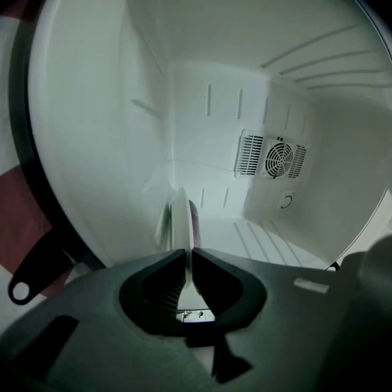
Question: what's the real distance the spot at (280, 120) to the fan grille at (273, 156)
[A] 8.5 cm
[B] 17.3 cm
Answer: [A]

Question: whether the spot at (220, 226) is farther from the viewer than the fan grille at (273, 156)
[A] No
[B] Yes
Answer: [B]

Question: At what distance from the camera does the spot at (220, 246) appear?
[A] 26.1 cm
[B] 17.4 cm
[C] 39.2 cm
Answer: [A]

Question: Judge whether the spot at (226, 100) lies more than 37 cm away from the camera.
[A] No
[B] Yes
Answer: [A]

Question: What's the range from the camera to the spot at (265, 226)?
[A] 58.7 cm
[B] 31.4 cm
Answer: [B]

